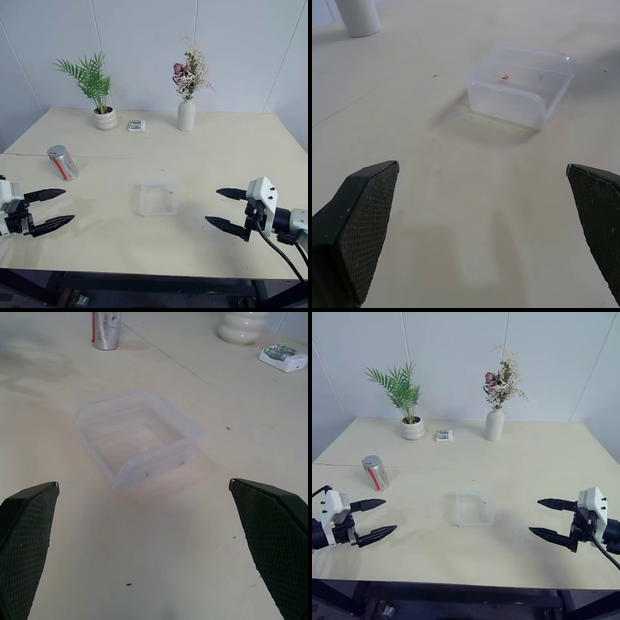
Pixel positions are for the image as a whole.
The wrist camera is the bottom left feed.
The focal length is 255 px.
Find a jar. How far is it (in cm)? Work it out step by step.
Pixel: (240, 327)
Edge pixels: (217, 328), (261, 328)
Size in the image = 261 - 217 = 44 px
Real size ~ 9.5 cm
Depth = focal length * real size / size in the image = 255 * 9.5 / 44 = 55.1 cm
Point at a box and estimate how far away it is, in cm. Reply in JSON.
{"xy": [140, 437], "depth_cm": 31.4}
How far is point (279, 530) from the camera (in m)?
0.072
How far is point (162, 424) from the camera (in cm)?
33.5
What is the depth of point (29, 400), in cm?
35.3
